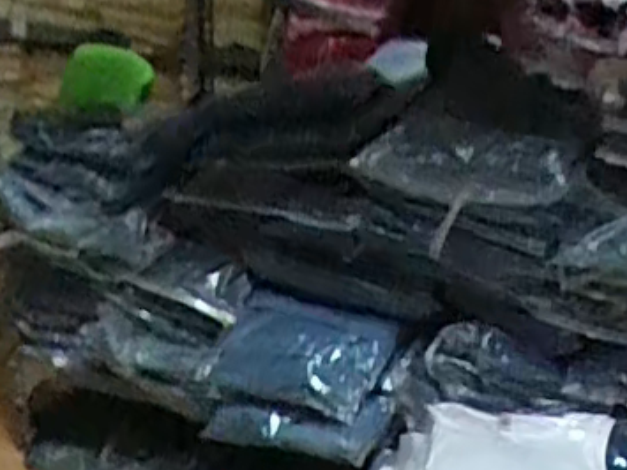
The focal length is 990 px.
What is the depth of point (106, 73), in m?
1.790
